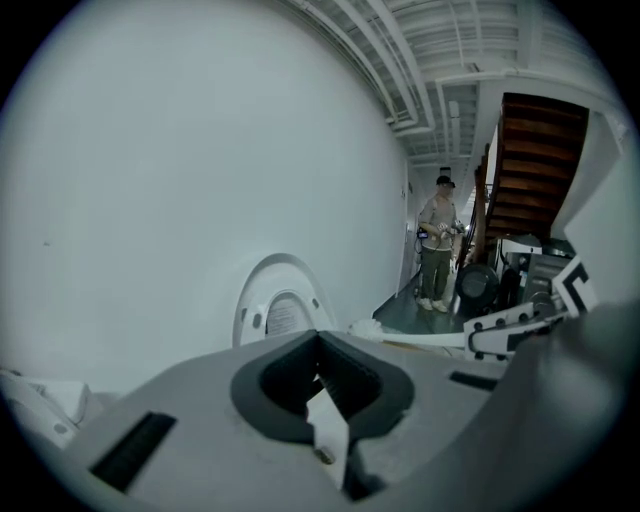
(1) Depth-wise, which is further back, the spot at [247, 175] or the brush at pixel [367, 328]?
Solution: The spot at [247, 175]
